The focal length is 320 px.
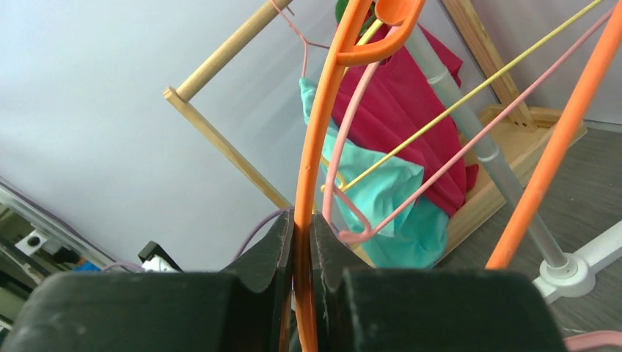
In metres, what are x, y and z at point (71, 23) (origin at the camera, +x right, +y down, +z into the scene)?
(-0.472, -0.313, 0.628)

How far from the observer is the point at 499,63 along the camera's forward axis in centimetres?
64.0

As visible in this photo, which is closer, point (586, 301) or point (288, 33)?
point (586, 301)

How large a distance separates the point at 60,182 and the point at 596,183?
42.31 inches

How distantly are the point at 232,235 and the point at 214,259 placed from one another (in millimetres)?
84

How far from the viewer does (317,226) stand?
11.7 cm

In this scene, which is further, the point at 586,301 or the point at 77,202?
the point at 77,202

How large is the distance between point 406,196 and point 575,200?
33.1cm

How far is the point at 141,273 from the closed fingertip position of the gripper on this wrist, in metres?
0.12

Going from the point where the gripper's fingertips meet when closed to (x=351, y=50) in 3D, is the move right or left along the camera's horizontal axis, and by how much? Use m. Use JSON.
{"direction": "right", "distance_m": 0.018}

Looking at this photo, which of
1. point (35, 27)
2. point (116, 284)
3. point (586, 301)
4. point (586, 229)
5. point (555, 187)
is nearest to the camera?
point (116, 284)

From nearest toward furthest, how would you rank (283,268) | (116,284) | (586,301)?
(116,284)
(283,268)
(586,301)

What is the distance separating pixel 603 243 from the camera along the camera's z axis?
44.0cm

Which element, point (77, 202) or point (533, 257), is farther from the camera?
point (77, 202)

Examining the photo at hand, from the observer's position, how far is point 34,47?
0.63 meters

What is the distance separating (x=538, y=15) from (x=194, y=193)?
799 millimetres

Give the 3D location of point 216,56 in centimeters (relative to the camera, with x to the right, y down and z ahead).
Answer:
(-15.8, -21.5, 55.1)

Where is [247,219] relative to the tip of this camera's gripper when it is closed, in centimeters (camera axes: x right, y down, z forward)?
(-15.1, 8.4, 66.9)

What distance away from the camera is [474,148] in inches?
14.21

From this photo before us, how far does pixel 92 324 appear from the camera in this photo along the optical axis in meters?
0.03

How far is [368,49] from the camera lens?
0.11 m

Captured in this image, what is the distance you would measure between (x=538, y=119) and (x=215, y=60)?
673mm

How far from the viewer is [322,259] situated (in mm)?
87

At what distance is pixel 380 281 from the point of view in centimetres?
3.3

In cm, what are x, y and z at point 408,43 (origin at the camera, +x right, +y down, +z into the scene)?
(10.0, -13.4, 31.0)

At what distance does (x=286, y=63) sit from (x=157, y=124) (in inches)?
12.77

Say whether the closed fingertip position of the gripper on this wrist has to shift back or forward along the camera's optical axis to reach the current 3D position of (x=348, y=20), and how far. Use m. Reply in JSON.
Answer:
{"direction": "back", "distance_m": 0.041}
